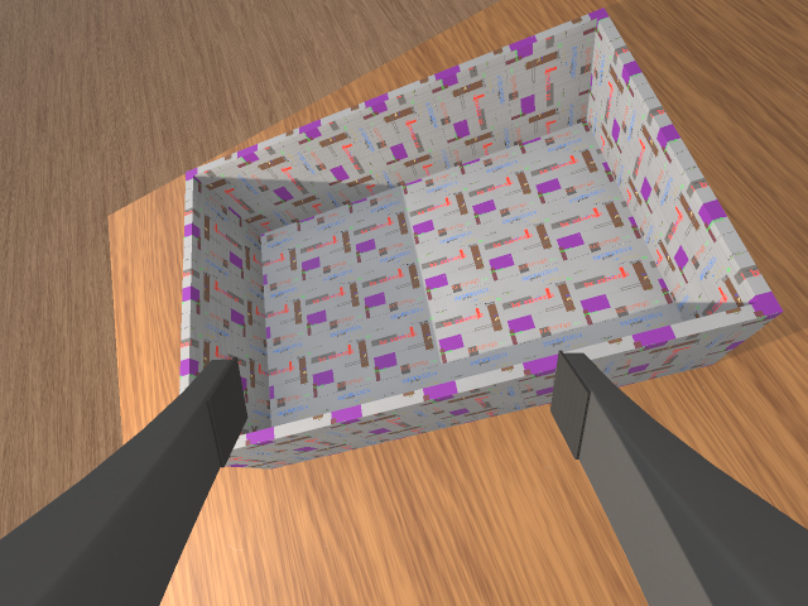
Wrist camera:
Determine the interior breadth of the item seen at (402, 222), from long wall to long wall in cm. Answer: 19.8 centimeters
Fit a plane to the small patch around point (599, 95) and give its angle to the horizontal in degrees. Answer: 90 deg
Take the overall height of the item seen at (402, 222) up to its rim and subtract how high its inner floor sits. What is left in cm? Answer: 8.8 centimeters
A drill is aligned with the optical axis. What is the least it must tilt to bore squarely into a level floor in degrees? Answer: 27 deg
